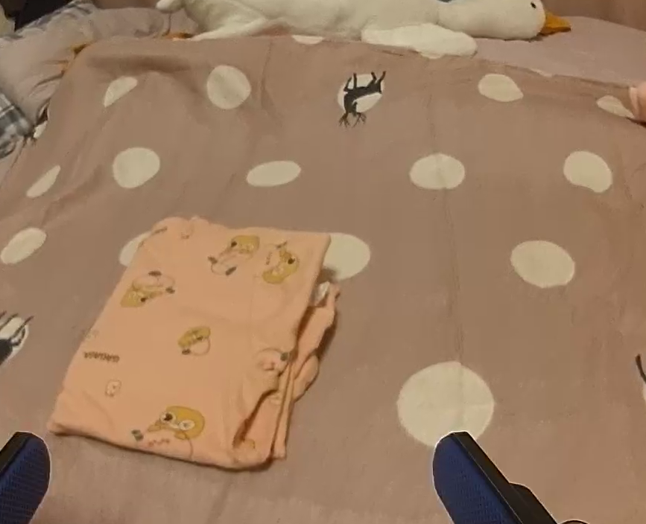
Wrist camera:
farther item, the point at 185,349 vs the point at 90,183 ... The point at 90,183.
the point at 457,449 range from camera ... 9.8 cm.
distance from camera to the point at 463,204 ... 48.6 cm.
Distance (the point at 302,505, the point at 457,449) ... 17.5 cm.
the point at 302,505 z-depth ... 23.7 cm.
